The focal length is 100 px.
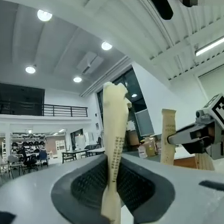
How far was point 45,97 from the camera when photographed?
5839mm

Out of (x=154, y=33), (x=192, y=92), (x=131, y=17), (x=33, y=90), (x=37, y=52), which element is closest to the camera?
(x=131, y=17)

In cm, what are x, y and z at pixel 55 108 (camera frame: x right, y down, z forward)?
(-382.3, -18.9, 614.7)

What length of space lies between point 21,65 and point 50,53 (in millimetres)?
2259

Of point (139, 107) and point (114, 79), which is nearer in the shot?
point (139, 107)

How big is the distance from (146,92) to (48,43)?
5.88m

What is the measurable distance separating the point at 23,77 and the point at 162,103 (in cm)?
800.1

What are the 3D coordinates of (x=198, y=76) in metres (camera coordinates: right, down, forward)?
(3.304, -1.321, 2.988)

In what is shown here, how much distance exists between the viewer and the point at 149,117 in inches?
189.65

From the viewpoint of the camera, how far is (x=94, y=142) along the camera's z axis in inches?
282.22

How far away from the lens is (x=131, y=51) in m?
1.63

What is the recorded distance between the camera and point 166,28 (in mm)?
1403

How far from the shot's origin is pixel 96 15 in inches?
36.96

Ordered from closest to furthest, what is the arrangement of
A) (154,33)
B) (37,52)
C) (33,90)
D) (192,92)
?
(154,33) → (192,92) → (37,52) → (33,90)

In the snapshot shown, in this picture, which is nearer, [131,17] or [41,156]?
[131,17]

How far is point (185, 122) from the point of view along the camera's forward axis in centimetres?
337.8

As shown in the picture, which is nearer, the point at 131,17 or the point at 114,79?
the point at 131,17

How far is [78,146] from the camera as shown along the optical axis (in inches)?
320.78

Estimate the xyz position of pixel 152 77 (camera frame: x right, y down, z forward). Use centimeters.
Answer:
(190.6, -157.0, 429.4)

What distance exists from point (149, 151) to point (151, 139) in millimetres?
525

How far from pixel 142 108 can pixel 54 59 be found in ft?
20.20

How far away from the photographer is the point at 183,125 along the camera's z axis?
3422 mm

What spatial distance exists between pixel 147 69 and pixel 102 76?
163.34 inches
